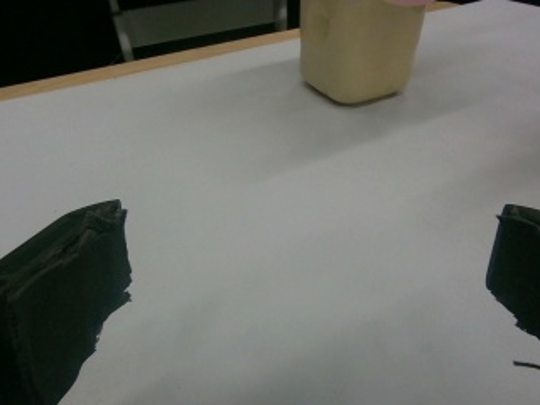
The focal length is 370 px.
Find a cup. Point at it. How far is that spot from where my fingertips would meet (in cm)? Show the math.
Where the fingertips would meet: pixel (304, 227), depth ≈ 11.4 cm
Cup: pixel (358, 46), depth ≈ 28.1 cm
Ahead = object depth - fingertip depth = 28.1 - 11.4 = 16.7 cm
Right of the fingertips ≈ 5.6 cm
Down from the fingertips ≈ -12.8 cm
Distance = √(ahead² + right² + down²) = √(16.7² + 5.6² + (-12.8)²) = 21.8 cm
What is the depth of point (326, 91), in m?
0.32
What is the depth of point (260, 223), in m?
0.22
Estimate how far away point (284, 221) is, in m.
0.22
